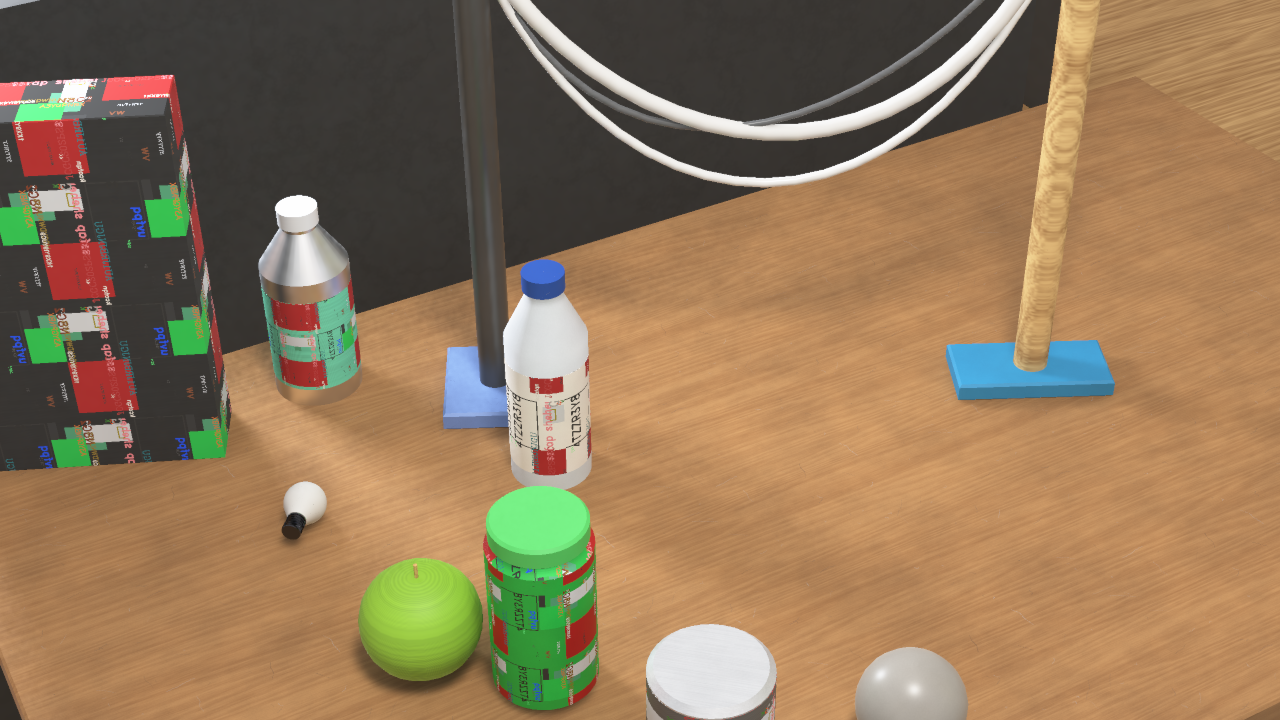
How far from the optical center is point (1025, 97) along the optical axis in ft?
11.114

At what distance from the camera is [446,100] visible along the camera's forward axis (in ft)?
5.523

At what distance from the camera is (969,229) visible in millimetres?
1638

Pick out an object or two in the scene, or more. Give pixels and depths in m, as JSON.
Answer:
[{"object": "bottle", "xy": [547, 382], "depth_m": 1.301}, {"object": "bulb", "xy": [302, 508], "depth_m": 1.311}]

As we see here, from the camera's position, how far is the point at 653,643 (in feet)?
4.050

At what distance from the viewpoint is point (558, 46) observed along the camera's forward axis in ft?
4.185

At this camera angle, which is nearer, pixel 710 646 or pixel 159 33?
pixel 710 646

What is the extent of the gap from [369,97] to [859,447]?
551 millimetres

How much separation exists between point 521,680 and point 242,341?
64.9 cm

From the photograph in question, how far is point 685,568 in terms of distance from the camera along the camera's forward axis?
1.292m

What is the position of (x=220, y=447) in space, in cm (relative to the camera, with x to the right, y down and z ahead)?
(-30.8, 6.4, 138.7)

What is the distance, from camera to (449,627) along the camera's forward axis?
1.170m

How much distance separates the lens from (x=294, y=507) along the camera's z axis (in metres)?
1.311

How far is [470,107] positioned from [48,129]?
0.909 feet

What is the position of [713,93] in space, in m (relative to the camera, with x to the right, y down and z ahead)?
(0.071, -0.258, 1.832)

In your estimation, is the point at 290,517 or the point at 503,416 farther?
the point at 503,416

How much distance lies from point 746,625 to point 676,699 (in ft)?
0.686

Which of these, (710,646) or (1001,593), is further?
(1001,593)
